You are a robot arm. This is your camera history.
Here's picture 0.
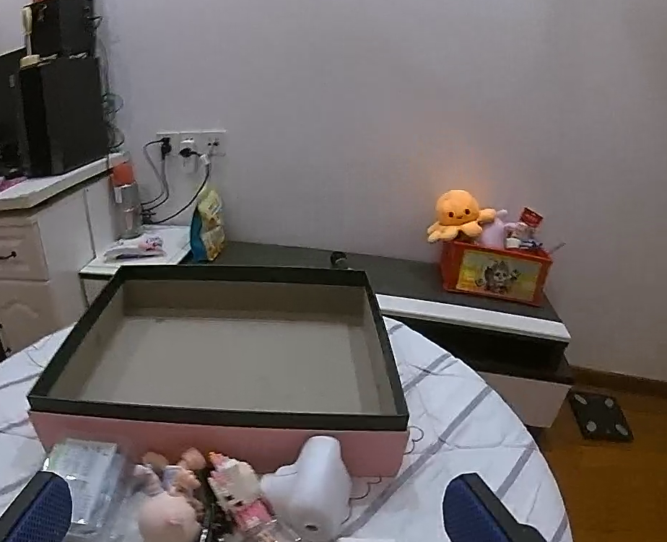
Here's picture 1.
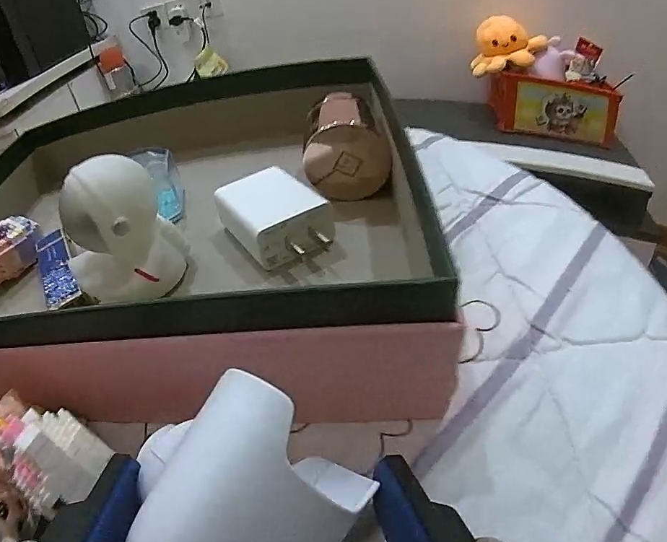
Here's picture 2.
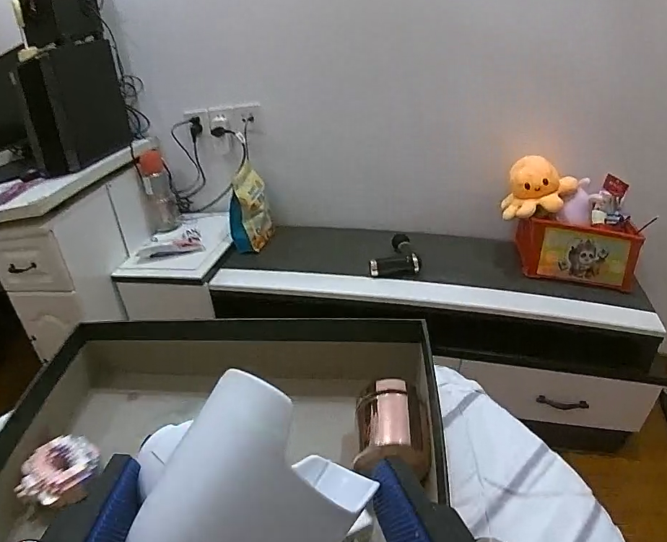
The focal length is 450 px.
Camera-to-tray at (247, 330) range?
0.3 m
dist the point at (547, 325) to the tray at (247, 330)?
0.8 m
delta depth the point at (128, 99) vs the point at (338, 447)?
1.0 m
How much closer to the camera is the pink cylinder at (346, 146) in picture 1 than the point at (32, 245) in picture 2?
0.7 m
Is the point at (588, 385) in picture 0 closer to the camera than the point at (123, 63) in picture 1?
no
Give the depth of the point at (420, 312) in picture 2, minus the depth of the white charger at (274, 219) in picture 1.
0.8 m
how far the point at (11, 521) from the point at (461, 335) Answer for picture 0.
1.2 m
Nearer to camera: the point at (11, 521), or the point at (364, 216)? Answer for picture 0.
the point at (11, 521)
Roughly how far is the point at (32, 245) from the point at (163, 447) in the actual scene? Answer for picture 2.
1.1 m
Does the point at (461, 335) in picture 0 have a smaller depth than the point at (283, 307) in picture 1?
no
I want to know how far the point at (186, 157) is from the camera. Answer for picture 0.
1.4 m
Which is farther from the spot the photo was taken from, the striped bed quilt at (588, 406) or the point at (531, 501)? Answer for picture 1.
the striped bed quilt at (588, 406)
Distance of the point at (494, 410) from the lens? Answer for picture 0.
0.4 m
